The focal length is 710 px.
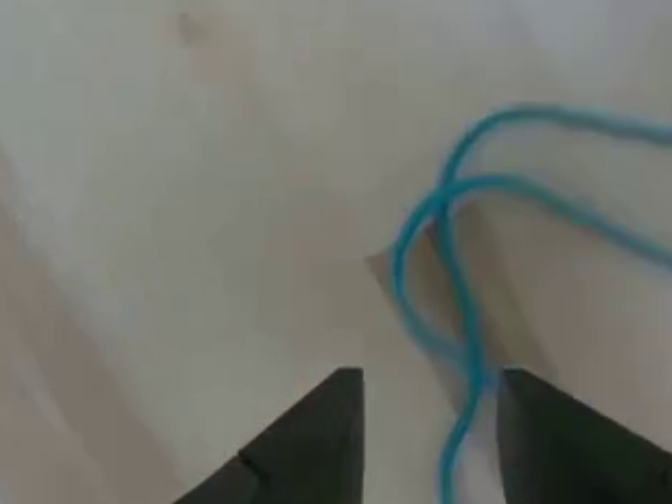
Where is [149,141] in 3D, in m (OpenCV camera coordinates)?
(-0.034, -0.020, 0.134)

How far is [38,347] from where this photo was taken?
14.4 cm

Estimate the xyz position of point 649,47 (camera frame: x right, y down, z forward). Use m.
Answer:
(0.056, -0.037, 0.126)

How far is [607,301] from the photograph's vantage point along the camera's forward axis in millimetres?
136

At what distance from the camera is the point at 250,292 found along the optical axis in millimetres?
139

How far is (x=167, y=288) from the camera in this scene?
0.459 feet

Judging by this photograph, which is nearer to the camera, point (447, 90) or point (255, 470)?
point (255, 470)

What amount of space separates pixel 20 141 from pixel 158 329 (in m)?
0.043

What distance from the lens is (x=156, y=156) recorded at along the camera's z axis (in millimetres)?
134

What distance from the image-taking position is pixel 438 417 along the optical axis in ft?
0.468

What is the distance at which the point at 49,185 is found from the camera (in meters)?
0.137

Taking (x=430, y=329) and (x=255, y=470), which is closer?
(x=255, y=470)

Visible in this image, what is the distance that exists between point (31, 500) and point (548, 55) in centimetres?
13.7

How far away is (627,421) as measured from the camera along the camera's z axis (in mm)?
141

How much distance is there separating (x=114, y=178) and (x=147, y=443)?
0.054 metres

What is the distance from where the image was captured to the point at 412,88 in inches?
5.09

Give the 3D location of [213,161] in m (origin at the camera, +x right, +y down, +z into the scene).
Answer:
(-0.022, -0.017, 0.134)

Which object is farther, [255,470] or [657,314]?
[657,314]

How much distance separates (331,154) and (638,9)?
60mm

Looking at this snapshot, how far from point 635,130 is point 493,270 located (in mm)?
36
